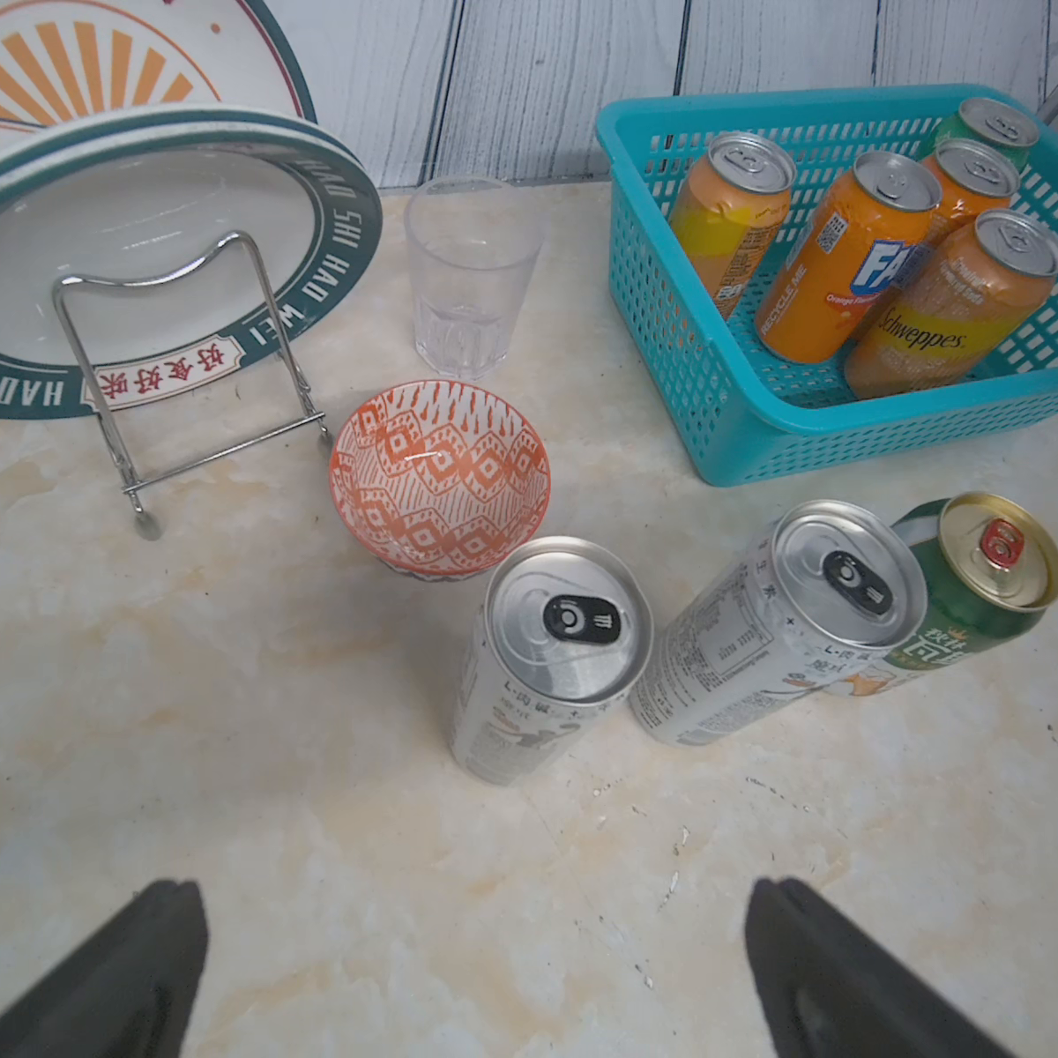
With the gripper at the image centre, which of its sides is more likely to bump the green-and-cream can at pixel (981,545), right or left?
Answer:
Right
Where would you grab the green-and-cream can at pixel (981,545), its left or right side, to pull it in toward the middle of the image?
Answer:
Left
